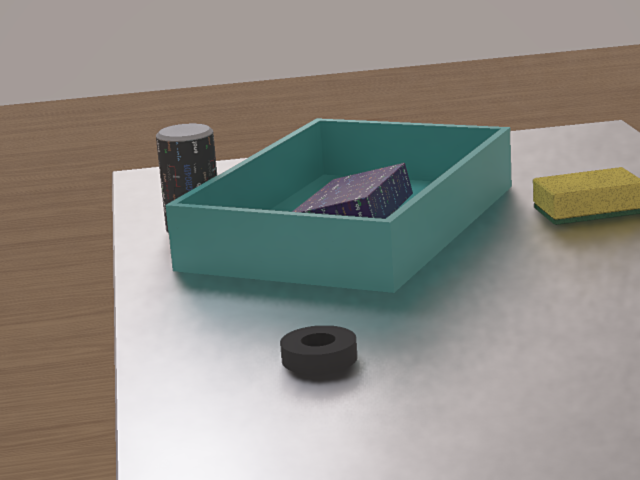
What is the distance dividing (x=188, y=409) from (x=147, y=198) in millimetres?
655

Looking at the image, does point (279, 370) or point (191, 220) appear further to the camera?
point (191, 220)

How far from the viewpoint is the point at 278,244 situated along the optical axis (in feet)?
5.056

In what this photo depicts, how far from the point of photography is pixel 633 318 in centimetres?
139.2

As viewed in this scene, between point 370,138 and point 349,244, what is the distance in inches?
15.56

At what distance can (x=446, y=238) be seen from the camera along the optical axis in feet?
5.337

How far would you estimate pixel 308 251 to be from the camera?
5.014 feet

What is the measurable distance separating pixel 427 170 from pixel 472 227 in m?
0.192

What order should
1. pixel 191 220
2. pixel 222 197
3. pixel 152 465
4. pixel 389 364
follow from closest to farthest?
pixel 152 465 → pixel 389 364 → pixel 191 220 → pixel 222 197

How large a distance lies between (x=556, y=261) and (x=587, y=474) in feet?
1.560

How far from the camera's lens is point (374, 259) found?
1.498 meters

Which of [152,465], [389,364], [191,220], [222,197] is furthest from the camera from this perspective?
[222,197]

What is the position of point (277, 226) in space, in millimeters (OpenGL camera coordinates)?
(-44, 14, -1535)

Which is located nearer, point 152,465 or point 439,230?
point 152,465

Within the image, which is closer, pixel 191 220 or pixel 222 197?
pixel 191 220

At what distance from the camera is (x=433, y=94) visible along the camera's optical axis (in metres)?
5.898

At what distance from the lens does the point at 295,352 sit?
132.1cm

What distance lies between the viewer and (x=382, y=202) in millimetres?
1594

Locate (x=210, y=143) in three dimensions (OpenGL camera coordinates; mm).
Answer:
(-125, 110, -1693)

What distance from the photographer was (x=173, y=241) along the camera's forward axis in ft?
5.240

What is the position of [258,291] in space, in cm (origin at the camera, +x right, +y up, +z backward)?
(-6.3, -5.3, -153.1)

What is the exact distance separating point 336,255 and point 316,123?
0.409m

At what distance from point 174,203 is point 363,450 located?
1.654ft
